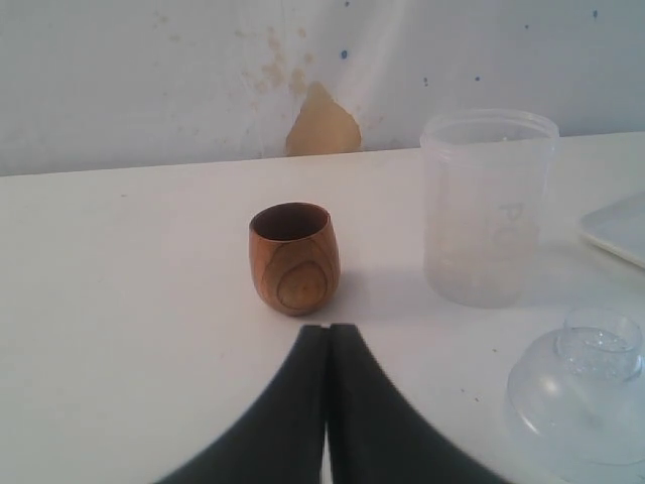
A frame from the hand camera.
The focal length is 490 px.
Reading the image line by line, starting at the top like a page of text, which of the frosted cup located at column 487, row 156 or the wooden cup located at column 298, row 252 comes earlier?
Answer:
the frosted cup
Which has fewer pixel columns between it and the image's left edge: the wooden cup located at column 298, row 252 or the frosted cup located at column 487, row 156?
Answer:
the wooden cup
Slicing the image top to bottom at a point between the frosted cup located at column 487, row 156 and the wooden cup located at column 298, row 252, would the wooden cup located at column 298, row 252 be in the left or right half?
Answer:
left
